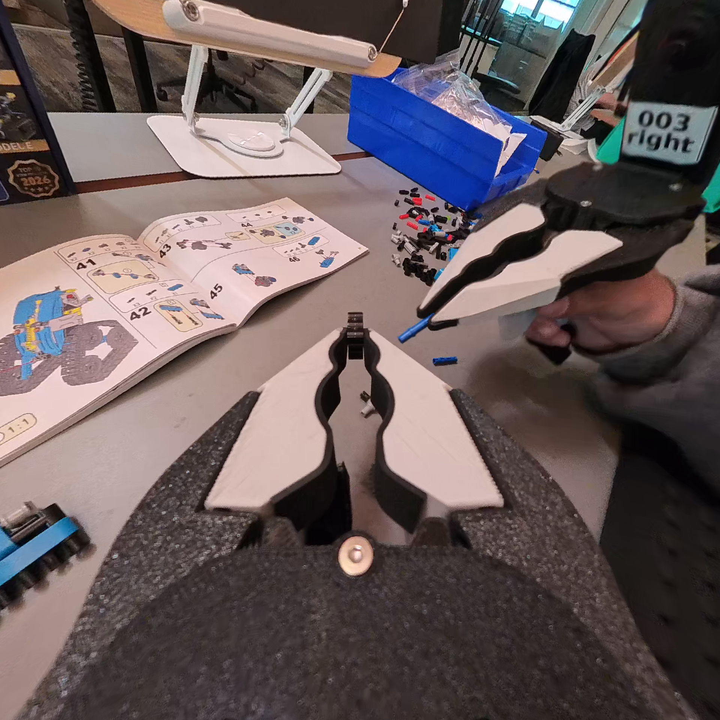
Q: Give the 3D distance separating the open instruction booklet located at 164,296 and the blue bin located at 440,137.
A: 44.3 centimetres
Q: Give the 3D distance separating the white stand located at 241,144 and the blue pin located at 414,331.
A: 41.1 centimetres
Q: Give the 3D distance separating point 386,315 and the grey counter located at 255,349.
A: 12.5 centimetres
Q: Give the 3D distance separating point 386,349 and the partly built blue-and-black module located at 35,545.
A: 16.7 centimetres
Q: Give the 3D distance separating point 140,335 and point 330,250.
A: 20.0 centimetres
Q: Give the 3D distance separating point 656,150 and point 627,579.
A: 24.4 centimetres
